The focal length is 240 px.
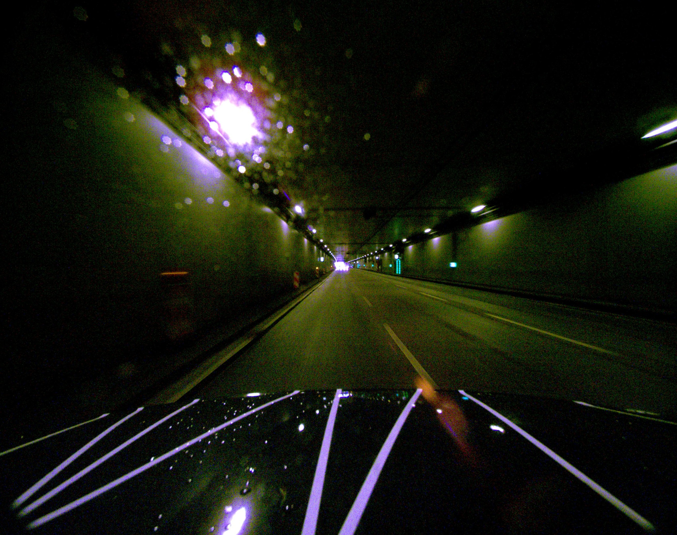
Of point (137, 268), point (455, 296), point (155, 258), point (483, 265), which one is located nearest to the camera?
point (137, 268)

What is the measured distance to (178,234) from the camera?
4911 mm

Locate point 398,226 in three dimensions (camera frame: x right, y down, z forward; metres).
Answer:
(4.95, -3.69, 20.14)

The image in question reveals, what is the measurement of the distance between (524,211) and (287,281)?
1322cm

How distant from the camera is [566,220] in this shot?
9650mm

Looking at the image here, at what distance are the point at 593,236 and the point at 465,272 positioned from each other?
9.13 meters

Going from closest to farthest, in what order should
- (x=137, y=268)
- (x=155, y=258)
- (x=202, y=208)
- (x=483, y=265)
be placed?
(x=137, y=268)
(x=155, y=258)
(x=202, y=208)
(x=483, y=265)

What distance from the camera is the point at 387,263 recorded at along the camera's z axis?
47.3m

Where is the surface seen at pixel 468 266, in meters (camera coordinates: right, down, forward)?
(9.30, -0.27, 17.17)

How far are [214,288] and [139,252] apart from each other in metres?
2.45

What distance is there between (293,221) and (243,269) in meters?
8.06

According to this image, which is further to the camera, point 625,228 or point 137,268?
point 625,228

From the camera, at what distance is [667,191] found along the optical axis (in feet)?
21.9

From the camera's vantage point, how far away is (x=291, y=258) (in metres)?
15.8

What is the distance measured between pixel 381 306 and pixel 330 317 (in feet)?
10.4

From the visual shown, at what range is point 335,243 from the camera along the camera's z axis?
121 ft

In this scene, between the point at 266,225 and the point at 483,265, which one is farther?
the point at 483,265

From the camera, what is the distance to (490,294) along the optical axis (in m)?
12.5

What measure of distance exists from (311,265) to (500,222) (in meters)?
17.3

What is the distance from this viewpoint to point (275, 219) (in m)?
12.1

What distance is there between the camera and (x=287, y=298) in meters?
11.9

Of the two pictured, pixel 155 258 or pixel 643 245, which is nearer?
pixel 155 258

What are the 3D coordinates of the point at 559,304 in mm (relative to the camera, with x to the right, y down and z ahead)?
(8370, 1295, 9076)
